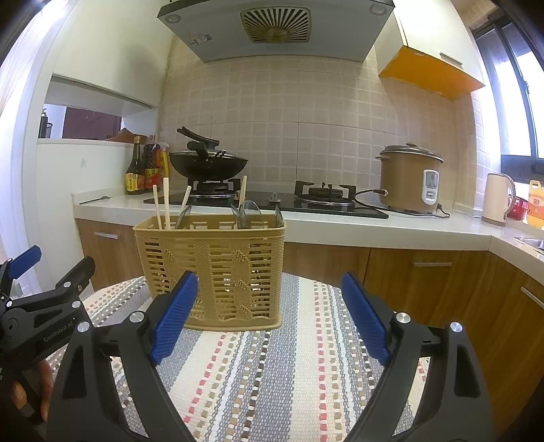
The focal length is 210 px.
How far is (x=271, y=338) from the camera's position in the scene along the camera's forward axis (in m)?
0.244

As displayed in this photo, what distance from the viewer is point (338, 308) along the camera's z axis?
0.968 ft

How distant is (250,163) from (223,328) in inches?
34.41

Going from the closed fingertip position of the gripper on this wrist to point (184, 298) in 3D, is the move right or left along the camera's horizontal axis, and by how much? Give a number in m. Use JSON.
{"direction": "left", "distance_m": 0.044}

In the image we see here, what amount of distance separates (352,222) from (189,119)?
1.013 m

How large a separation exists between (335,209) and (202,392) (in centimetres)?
51.4

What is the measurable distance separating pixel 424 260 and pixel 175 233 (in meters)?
0.548

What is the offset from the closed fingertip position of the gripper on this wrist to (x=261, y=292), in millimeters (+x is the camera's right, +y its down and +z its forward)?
(-13, 51, 117)

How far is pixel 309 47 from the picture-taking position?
2.517 ft

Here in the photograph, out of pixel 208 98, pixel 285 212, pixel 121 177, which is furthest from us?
pixel 208 98

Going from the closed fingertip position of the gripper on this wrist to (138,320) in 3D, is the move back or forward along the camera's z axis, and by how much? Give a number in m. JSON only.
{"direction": "back", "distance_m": 0.065}

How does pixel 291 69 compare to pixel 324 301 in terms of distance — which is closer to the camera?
pixel 324 301

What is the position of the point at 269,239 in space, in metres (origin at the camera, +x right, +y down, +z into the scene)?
(-0.002, 0.020, 0.227)

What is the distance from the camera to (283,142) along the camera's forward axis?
0.969 meters

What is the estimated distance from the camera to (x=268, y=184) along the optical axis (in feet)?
3.353

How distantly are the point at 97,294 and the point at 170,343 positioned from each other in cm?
36.6

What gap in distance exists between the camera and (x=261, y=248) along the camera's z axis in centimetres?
22.8

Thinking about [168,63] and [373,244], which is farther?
[168,63]

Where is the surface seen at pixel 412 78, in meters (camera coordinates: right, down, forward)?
(0.741, -0.751, 0.713)

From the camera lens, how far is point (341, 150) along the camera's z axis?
94.1cm

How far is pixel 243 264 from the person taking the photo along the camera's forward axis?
23.1cm

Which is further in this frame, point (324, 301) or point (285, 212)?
point (285, 212)

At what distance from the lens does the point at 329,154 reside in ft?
3.127

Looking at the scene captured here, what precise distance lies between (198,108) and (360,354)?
47.65 inches

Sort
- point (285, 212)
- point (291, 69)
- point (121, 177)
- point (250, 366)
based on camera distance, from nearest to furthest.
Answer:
1. point (250, 366)
2. point (285, 212)
3. point (121, 177)
4. point (291, 69)

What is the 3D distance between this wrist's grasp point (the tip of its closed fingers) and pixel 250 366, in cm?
14.7

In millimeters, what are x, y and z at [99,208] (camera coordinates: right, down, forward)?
(-556, -42, 508)
